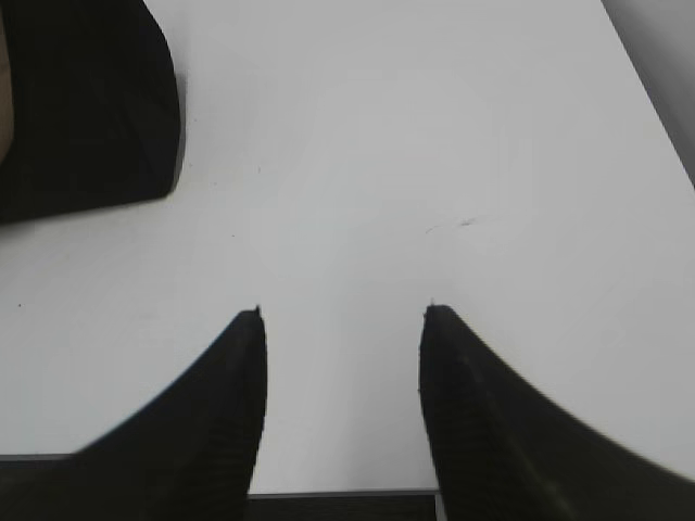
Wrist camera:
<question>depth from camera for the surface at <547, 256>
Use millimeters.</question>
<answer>373 millimeters</answer>
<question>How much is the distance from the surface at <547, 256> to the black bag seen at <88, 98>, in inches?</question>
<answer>12.7 inches</answer>
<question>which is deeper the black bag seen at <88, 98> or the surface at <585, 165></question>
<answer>The surface at <585, 165></answer>
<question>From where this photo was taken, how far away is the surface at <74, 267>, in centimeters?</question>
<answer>38.0 centimeters</answer>
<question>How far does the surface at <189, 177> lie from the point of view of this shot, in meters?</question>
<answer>0.422 meters</answer>
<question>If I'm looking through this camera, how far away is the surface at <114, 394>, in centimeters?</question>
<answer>33.0 centimeters</answer>
